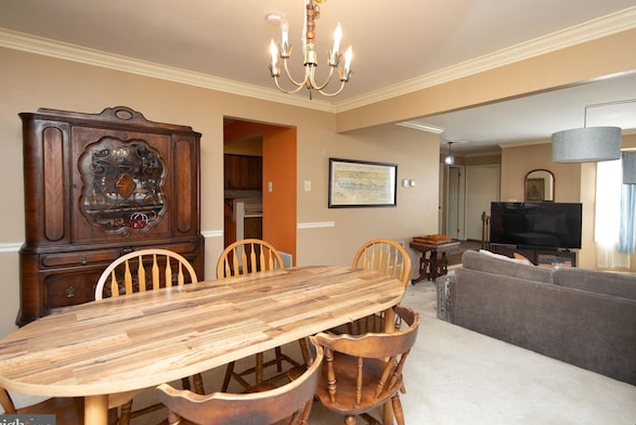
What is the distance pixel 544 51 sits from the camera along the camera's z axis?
2.31 meters

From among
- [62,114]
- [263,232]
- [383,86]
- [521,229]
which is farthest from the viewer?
[521,229]

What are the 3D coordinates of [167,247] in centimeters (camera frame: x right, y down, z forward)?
(-122, 29, 269)

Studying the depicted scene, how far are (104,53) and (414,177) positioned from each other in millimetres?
4165

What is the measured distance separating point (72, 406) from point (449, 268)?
18.1 feet

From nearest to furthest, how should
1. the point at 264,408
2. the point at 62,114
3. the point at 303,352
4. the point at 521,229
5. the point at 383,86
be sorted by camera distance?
1. the point at 264,408
2. the point at 303,352
3. the point at 62,114
4. the point at 383,86
5. the point at 521,229

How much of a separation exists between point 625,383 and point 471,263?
1.24 m

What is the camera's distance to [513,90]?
8.19 feet

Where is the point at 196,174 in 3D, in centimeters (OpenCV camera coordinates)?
(-104, -33, 282)

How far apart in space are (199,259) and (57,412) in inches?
66.3

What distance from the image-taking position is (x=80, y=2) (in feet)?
6.56

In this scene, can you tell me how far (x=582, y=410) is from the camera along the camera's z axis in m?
1.86

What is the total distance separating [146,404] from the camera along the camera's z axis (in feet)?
6.63

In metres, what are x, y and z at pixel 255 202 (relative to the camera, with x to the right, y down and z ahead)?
(-1.13, -0.19, 5.90)

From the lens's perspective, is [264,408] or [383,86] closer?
[264,408]

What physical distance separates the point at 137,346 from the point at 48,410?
0.46m

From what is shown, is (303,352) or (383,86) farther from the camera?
(383,86)

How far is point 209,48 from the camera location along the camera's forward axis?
2589 millimetres

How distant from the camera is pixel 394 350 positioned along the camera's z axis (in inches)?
45.8

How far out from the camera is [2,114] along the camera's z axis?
2.43 m

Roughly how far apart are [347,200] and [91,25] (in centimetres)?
304

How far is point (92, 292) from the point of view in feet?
7.96

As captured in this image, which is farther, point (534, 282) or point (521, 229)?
point (521, 229)
